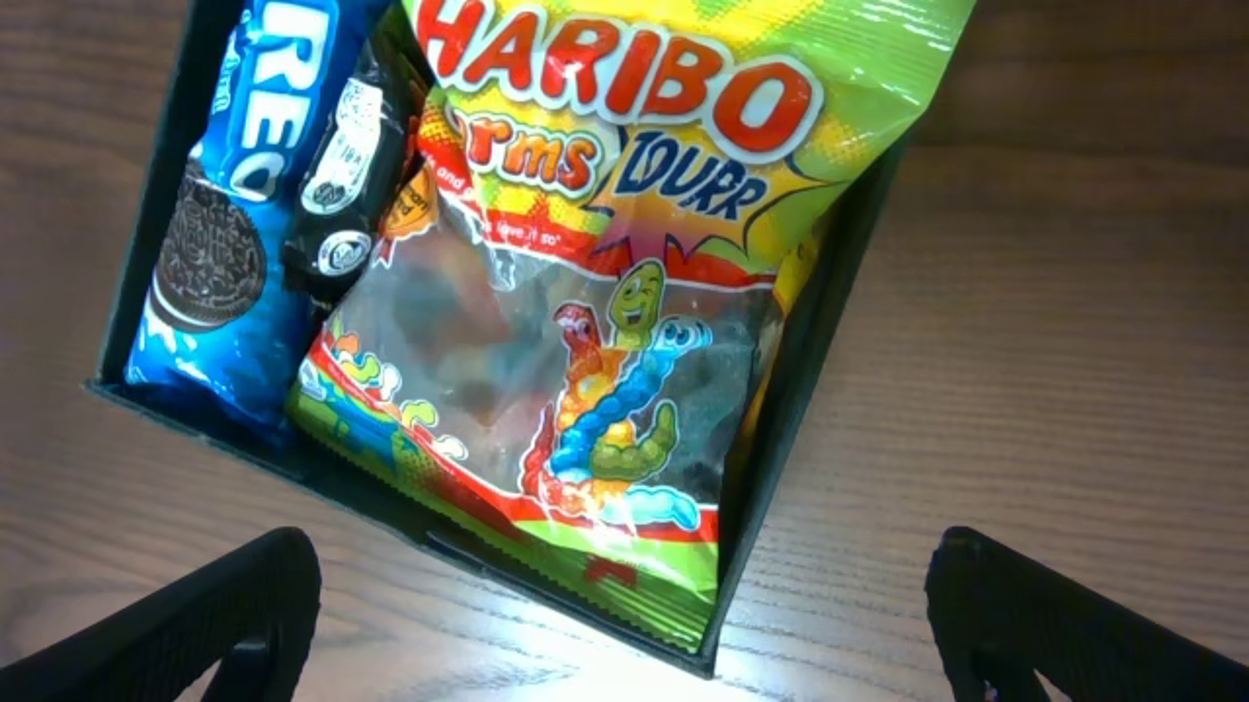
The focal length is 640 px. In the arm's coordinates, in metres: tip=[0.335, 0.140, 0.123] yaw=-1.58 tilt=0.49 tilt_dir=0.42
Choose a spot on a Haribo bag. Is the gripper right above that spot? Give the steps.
Haribo bag: pixel (539, 361)
Spot straight below the gripper: (668, 504)
Error right in the picture ≈ -0.031 m
Error up in the picture ≈ 0.033 m
Picture right, in the arm's axes = (cos(yaw), sin(yaw)) = (cos(-1.58), sin(-1.58)) = (-0.009, -1.000)
Picture up, in the arm's axes = (-sin(yaw), cos(yaw)) = (1.000, -0.009)
Move = error right * picture right + error up * picture up = -0.031 * (-0.009, -1.000) + 0.033 * (1.000, -0.009) = (0.033, 0.031) m
Target = tip + move = (0.335, 0.140) + (0.033, 0.031) = (0.368, 0.171) m
Distance to move = sqrt(0.033^2 + 0.031^2) = 0.045 m
Lined up (within 0.02 m)? 0.045 >= 0.02, so no
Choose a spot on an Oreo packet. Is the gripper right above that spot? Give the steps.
Oreo packet: pixel (223, 324)
Spot straight below the gripper: (668, 504)
Error right in the picture ≈ -0.126 m
Error up in the picture ≈ 0.043 m
Picture right, in the arm's axes = (cos(yaw), sin(yaw)) = (cos(-1.58), sin(-1.58)) = (-0.009, -1.000)
Picture up, in the arm's axes = (-sin(yaw), cos(yaw)) = (1.000, -0.009)
Move = error right * picture right + error up * picture up = -0.126 * (-0.009, -1.000) + 0.043 * (1.000, -0.009) = (0.044, 0.126) m
Target = tip + move = (0.335, 0.140) + (0.044, 0.126) = (0.379, 0.266) m
Distance to move = sqrt(0.044^2 + 0.126^2) = 0.133 m
Lined up (within 0.02 m)? 0.133 >= 0.02, so no
